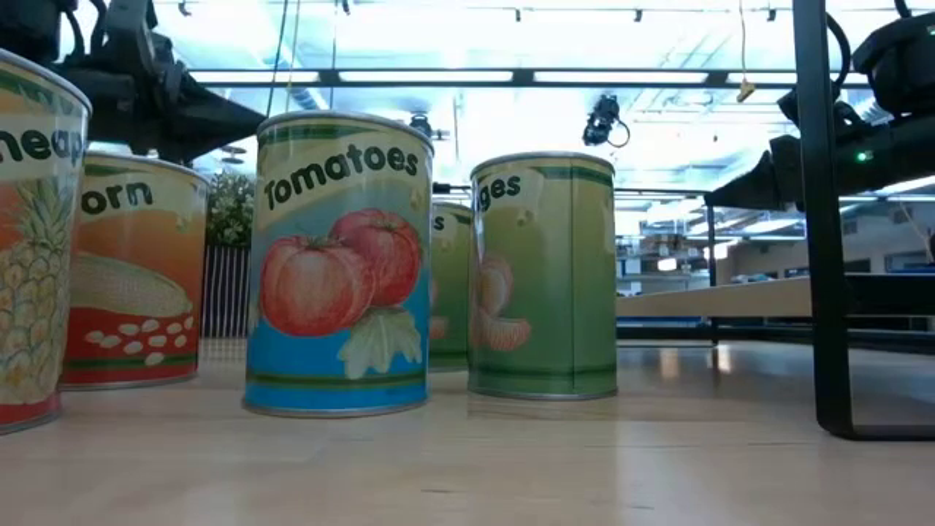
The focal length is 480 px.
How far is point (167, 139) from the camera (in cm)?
40.1
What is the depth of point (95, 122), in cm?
36.6
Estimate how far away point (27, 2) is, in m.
0.357
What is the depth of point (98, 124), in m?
0.368
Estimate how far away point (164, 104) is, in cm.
37.7
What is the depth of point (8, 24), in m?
0.352
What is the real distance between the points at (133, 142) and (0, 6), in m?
0.120
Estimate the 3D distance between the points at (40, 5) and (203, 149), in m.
0.149
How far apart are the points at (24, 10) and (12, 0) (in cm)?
0.8
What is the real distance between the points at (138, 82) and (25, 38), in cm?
11.3
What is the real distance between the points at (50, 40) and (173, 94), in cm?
11.0
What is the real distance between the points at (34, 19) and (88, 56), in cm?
3.8
